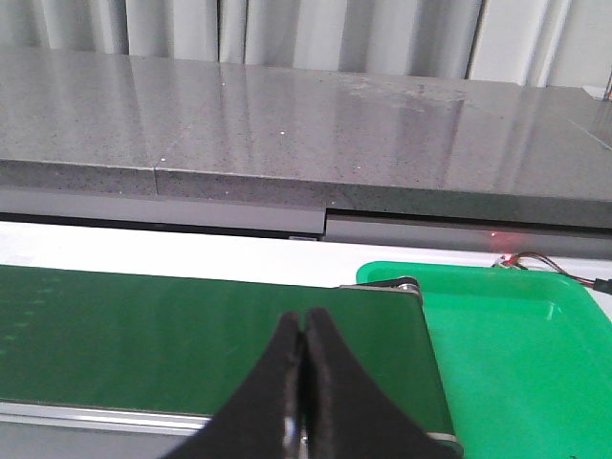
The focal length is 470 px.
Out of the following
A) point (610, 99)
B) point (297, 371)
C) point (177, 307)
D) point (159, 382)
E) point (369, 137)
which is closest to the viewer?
point (297, 371)

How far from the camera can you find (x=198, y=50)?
1.118 metres

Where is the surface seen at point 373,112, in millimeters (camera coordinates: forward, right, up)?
(877, 131, 197)

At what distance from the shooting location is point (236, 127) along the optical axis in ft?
2.477

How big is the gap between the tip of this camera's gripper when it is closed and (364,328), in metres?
0.301

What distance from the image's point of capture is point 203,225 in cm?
65.4

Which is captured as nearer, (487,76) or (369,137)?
(369,137)

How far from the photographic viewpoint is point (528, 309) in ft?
1.800

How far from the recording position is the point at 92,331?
1.257 ft

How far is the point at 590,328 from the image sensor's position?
0.499 meters

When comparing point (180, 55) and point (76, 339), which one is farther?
point (180, 55)

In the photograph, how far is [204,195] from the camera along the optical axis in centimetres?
61.6

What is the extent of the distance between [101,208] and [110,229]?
2.9cm

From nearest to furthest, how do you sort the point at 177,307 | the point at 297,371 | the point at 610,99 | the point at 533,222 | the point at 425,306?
the point at 297,371
the point at 177,307
the point at 425,306
the point at 533,222
the point at 610,99

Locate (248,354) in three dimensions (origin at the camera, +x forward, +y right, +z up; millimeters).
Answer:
(374, -43, -108)

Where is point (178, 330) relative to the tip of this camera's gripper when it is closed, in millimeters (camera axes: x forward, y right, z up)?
(274, -106, -60)

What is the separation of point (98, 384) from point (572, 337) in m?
0.469

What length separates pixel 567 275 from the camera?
0.598 meters

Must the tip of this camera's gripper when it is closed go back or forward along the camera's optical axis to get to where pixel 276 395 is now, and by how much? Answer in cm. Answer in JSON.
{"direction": "back", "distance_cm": 4.1}

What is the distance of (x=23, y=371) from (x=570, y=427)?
1.454 feet

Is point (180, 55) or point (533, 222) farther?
point (180, 55)

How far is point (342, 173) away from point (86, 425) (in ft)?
1.360

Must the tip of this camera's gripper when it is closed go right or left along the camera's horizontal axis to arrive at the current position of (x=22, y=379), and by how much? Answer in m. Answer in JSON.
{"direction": "left", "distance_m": 0.203}

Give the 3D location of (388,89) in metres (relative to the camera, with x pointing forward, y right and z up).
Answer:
(1.022, 0.186, 0.279)

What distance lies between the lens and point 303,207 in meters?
0.627

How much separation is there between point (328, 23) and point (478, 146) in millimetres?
526

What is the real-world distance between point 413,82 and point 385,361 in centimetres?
85.4
